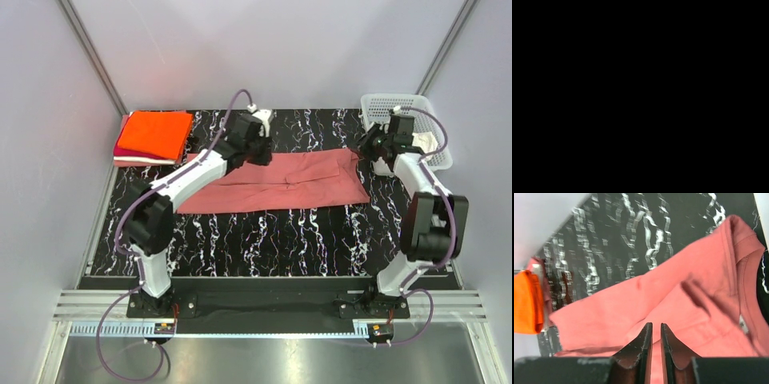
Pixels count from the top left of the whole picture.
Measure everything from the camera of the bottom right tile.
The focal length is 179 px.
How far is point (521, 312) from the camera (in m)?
0.589
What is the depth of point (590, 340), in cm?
49.0
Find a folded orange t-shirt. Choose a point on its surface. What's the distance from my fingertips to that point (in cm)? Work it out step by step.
Where the fingertips would meet: pixel (655, 327), depth ~ 14.9 cm
Folded orange t-shirt: pixel (524, 302), depth ~ 58.0 cm
Ahead = object depth - fingertip depth = 58.0 - 14.9 = 43.1 cm
Right of the fingertips ~ -43.8 cm
Down from the fingertips ~ -2.5 cm
Distance = sqrt(ahead**2 + right**2 + down**2) = sqrt(43.1**2 + (-43.8)**2 + (-2.5)**2) = 61.5 cm
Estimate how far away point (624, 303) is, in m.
0.378
